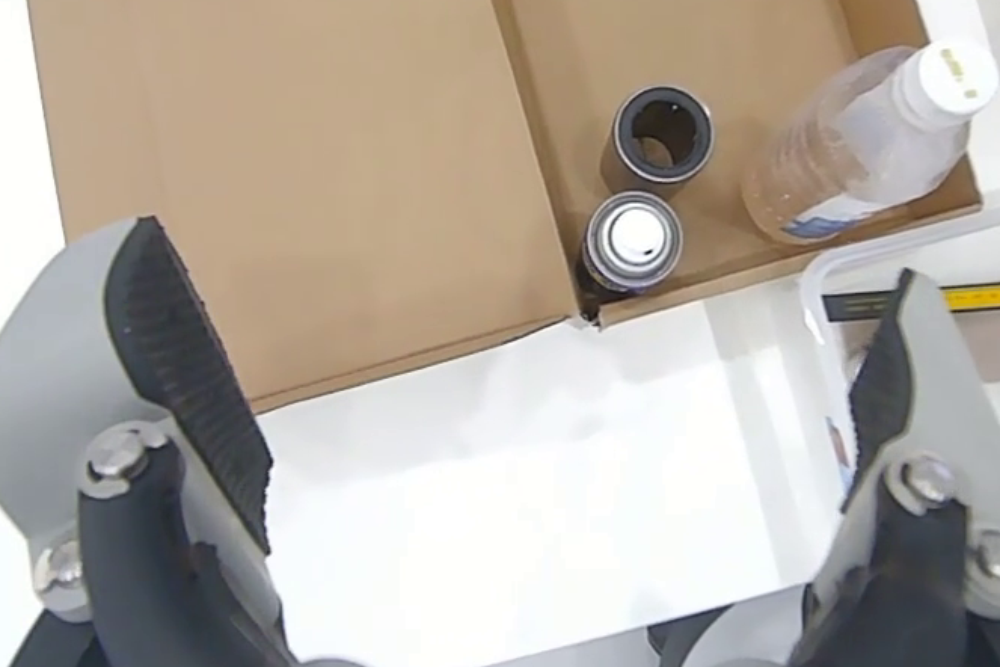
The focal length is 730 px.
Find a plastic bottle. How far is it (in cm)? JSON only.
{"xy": [886, 129], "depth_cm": 27.8}
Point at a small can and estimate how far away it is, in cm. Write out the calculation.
Position in the image: (631, 251)
Edge pixels: (580, 256), (681, 230)
Size in the image = sqrt((681 - 580)**2 + (256 - 230)**2) = 104 px
Actual size ~ 4.7 cm
Depth = focal length * actual size / size in the image = 730 * 4.7 / 104 = 33.0 cm
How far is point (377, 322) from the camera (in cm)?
36.6
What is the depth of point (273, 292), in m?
0.378
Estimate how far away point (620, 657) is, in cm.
108.5
